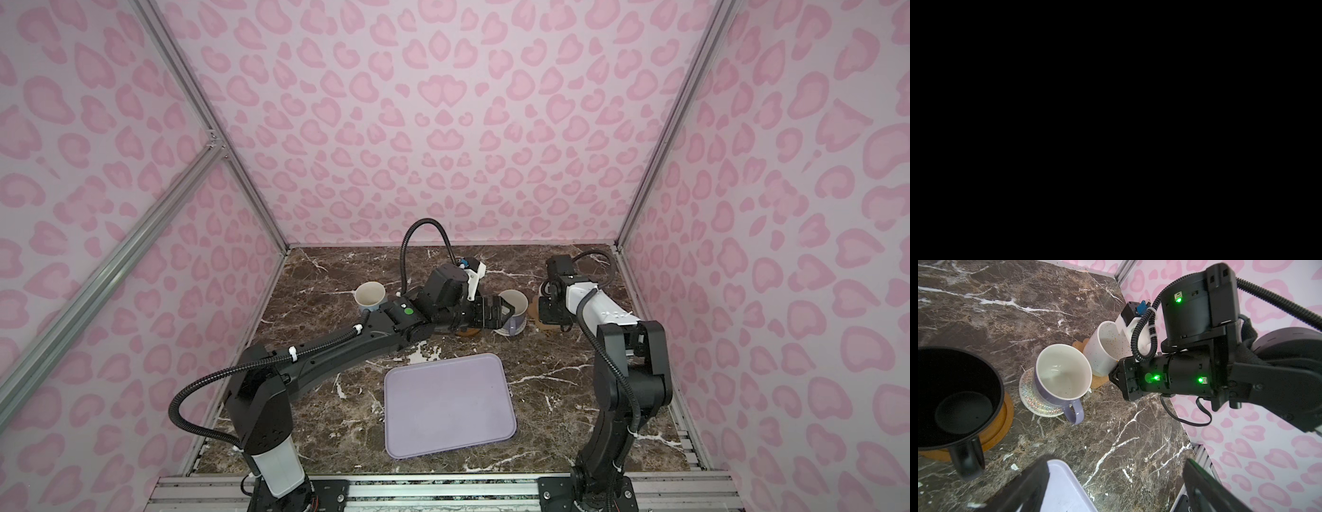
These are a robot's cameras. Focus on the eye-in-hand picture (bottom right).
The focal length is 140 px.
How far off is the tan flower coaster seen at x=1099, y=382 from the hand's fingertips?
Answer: approx 27.2 cm
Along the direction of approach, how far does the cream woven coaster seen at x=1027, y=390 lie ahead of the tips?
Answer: The cream woven coaster seen at x=1027, y=390: 16.9 cm.
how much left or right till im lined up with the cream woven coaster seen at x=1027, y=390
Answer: Estimate: 15.7 cm to the left.
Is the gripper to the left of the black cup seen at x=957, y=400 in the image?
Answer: no
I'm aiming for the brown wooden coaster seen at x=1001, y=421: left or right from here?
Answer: The brown wooden coaster seen at x=1001, y=421? left.
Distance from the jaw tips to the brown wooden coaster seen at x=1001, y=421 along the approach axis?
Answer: 11.8 cm more.
